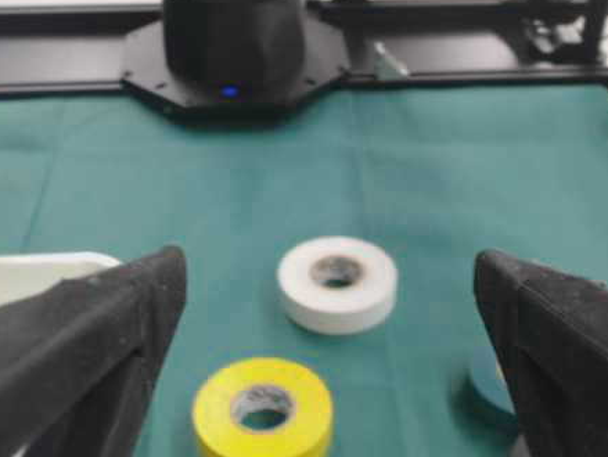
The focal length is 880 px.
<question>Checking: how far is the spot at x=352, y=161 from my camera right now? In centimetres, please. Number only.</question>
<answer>71.8</answer>
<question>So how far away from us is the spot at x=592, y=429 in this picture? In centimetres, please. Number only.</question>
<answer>13.0</answer>
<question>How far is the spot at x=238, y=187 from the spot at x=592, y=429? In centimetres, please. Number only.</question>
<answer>56.6</answer>
